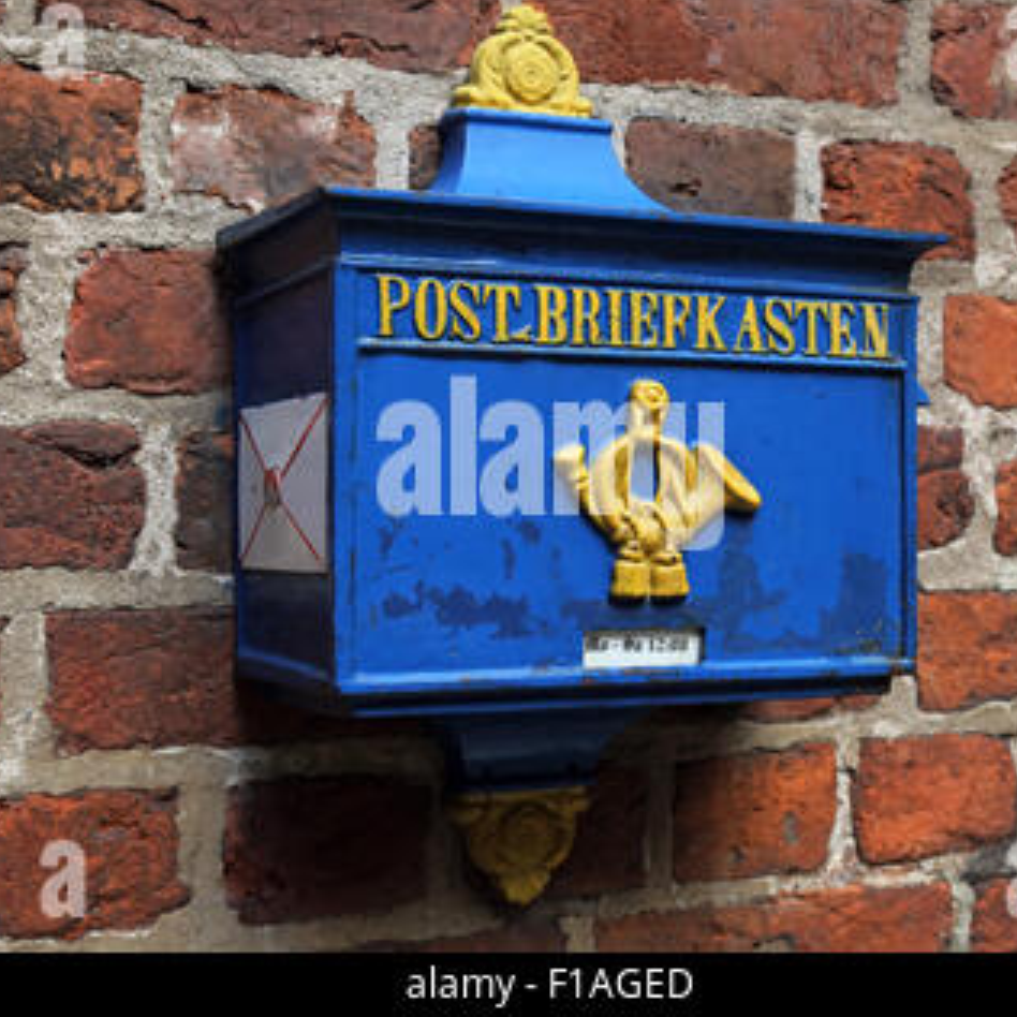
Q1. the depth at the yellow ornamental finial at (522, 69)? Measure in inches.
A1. The depth is 74.8 inches.

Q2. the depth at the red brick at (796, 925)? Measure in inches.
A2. The depth is 81.5 inches.

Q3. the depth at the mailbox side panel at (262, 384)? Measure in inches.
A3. The depth is 72.9 inches.

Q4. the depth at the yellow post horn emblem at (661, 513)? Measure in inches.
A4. The depth is 69.9 inches.

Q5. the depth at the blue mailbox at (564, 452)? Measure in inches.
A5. The depth is 69.3 inches.

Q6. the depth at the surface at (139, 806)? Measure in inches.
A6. The depth is 74.0 inches.

